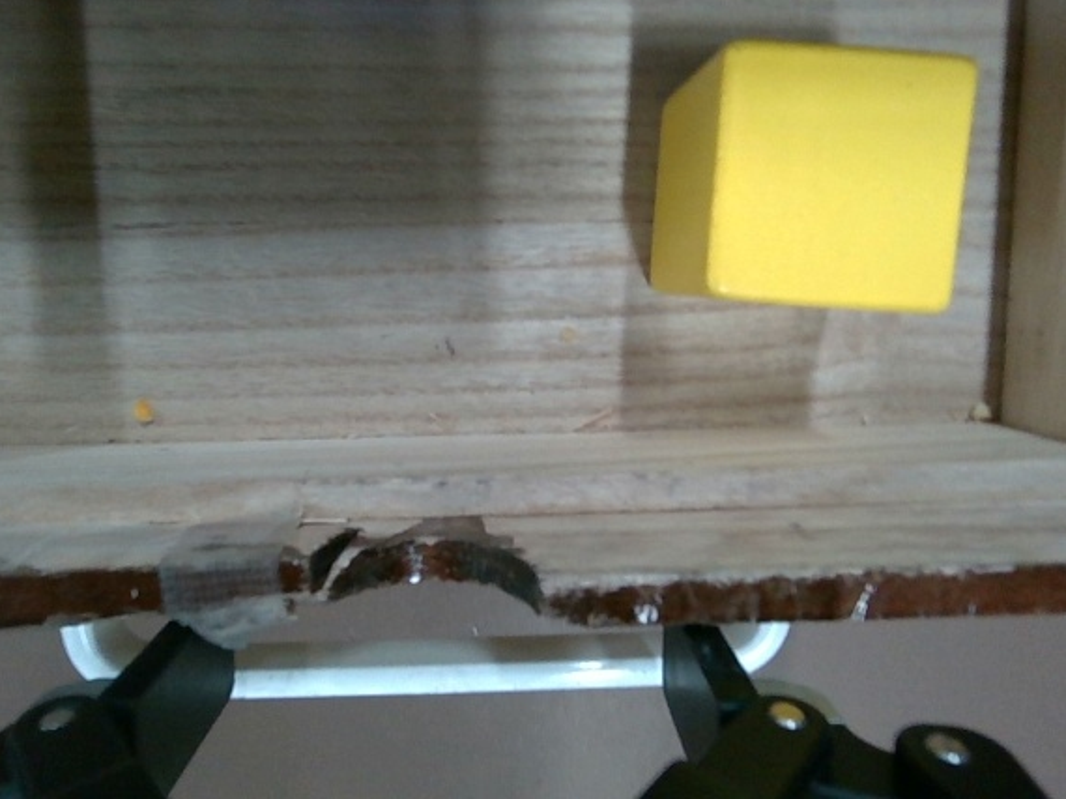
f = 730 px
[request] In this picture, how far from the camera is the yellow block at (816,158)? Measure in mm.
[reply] 147 mm
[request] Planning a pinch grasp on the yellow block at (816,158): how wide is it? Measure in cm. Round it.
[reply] 7 cm
